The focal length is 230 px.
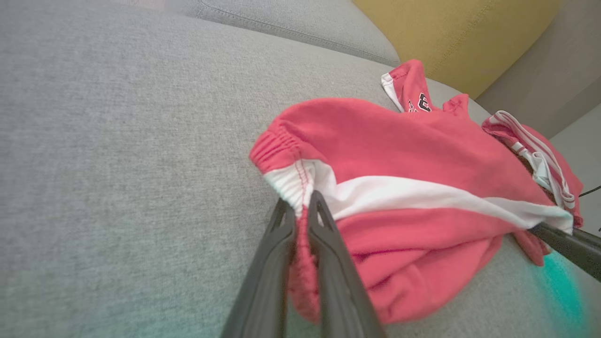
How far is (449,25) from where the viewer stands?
557 mm

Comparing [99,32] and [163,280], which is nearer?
[163,280]

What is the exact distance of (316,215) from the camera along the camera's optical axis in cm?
8.8

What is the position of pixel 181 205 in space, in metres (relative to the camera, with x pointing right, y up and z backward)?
(-0.056, -0.013, -0.107)

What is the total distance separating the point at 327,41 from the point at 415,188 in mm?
475

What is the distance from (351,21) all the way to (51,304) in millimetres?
688

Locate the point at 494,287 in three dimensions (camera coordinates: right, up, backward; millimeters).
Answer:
(141, -79, -159)

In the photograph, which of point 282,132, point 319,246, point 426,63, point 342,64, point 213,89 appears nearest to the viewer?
point 319,246

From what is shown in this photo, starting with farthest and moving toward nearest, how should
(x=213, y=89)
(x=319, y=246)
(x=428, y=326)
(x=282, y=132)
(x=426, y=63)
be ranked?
(x=426, y=63) > (x=213, y=89) > (x=428, y=326) > (x=282, y=132) > (x=319, y=246)

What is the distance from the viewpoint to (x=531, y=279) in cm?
18.4

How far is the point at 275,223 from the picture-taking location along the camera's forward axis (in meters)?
0.086

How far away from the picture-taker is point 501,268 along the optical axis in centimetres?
17.3

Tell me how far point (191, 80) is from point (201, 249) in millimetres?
122

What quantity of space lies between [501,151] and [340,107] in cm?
12.1

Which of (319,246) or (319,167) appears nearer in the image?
(319,246)

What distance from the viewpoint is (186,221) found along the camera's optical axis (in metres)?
0.104

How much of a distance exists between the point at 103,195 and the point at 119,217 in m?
0.013

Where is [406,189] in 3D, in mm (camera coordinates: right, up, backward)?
(53, -5, -114)

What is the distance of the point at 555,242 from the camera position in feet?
0.563

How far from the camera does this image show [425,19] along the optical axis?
605mm

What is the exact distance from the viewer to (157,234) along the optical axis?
0.096 meters

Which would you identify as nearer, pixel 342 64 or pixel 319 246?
pixel 319 246
